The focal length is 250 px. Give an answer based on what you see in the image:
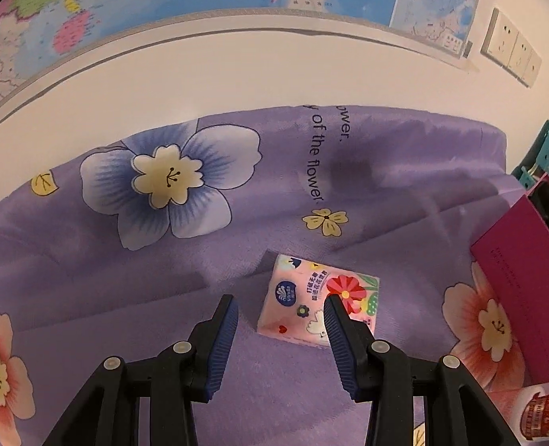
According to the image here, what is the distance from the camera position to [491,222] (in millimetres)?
229

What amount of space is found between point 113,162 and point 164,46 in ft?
0.340

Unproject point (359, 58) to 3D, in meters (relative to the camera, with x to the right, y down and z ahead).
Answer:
(0.080, -0.161, 0.188)

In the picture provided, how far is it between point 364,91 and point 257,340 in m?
0.253

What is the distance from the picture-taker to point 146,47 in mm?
132

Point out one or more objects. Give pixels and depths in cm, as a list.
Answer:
- pink tissue pack [316, 300]: 14.7 cm

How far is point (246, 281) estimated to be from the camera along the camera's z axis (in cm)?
17.8

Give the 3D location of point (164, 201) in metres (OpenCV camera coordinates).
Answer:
(-0.104, -0.021, 0.215)

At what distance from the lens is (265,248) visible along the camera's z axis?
0.193m

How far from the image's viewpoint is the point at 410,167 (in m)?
0.280

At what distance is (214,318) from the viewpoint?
0.314 ft

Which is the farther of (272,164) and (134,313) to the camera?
(272,164)

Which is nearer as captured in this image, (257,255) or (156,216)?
(257,255)

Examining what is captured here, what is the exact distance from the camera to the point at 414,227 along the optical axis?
0.212 meters

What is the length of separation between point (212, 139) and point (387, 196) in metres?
0.180

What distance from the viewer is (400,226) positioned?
0.213m

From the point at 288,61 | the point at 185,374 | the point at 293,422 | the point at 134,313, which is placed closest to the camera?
the point at 185,374

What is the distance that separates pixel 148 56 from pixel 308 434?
29.4 centimetres
